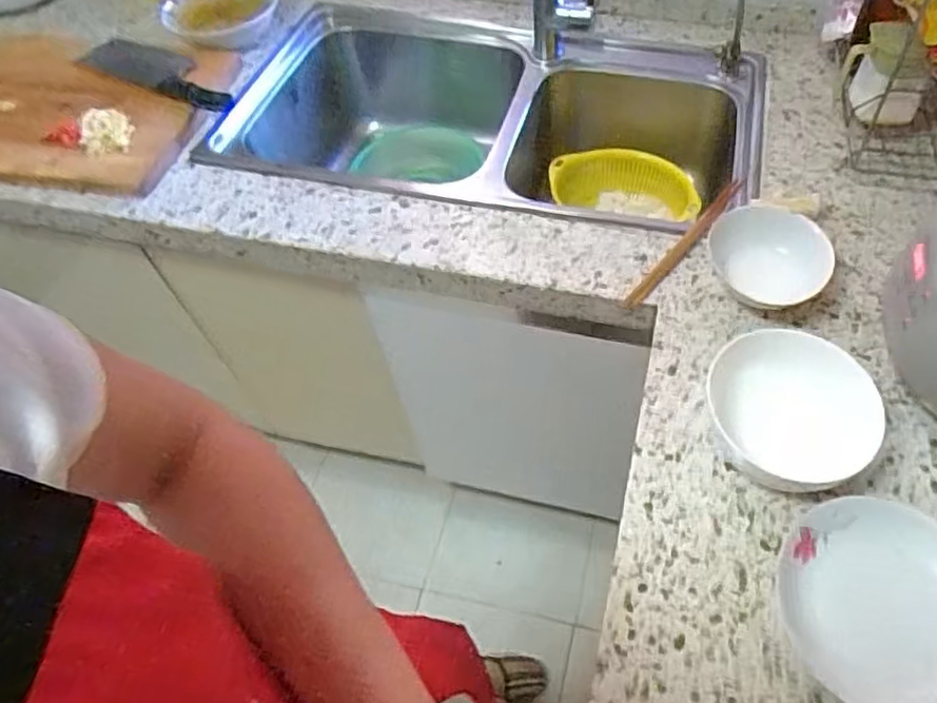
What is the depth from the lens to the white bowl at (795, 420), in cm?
64.5
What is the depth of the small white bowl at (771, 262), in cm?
76.5
